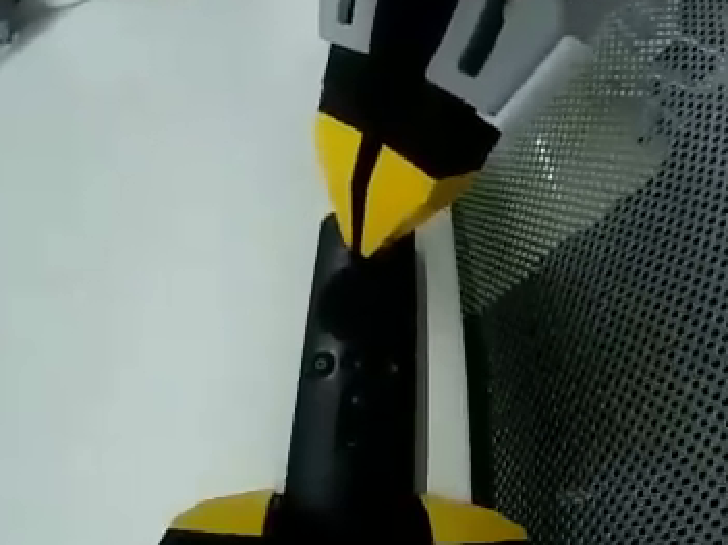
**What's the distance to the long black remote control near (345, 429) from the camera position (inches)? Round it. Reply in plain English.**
The long black remote control near (345, 429) sits 5 in from the camera.

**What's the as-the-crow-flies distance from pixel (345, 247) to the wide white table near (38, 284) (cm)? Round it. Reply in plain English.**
Pixel (345, 247) and the wide white table near (38, 284) sit about 15 cm from each other.

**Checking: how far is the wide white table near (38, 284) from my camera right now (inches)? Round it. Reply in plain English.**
The wide white table near (38, 284) appears at a camera distance of 6 in.

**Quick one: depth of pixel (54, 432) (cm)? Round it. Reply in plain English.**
The camera sees pixel (54, 432) at a depth of 13 cm.

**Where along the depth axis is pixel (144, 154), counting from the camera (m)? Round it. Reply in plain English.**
From where the picture was taken, pixel (144, 154) is about 0.21 m away.

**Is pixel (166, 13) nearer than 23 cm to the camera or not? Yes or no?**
no

